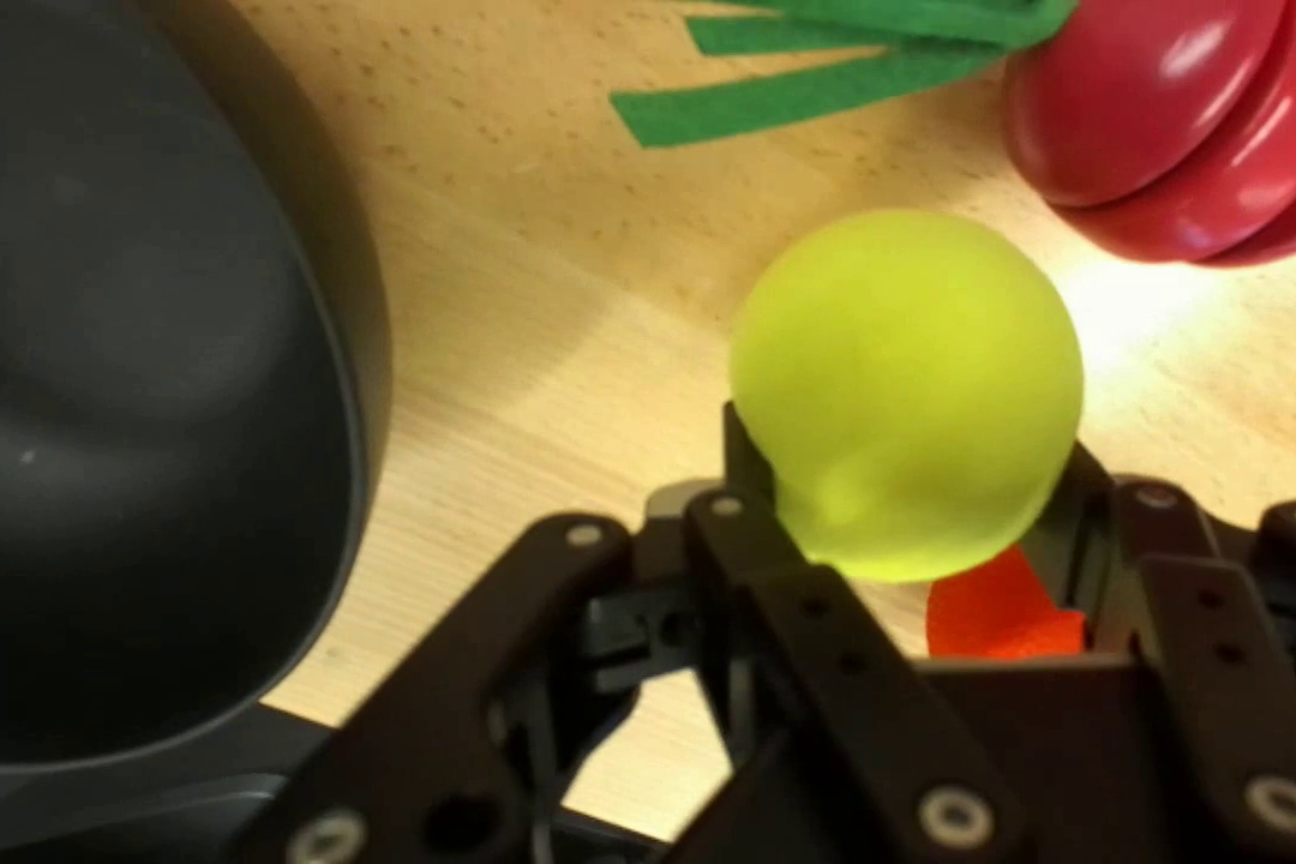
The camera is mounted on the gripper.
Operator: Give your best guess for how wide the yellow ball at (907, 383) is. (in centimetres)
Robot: about 5.4 centimetres
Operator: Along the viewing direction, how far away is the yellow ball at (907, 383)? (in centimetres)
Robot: about 13.5 centimetres
